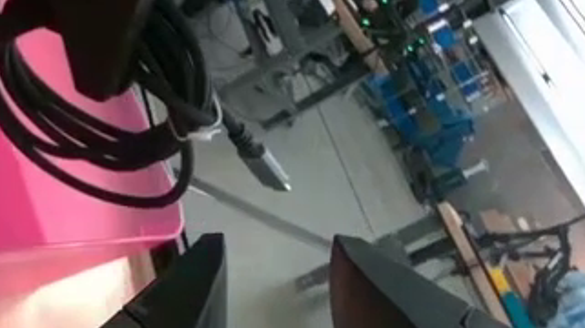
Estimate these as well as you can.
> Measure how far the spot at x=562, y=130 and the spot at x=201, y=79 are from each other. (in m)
4.180
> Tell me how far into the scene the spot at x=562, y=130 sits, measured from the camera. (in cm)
398.0
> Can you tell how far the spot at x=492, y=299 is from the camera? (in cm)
237.1
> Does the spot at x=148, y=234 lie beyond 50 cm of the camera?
no
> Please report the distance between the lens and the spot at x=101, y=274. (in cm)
29.0
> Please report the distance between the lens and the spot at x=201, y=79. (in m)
0.181
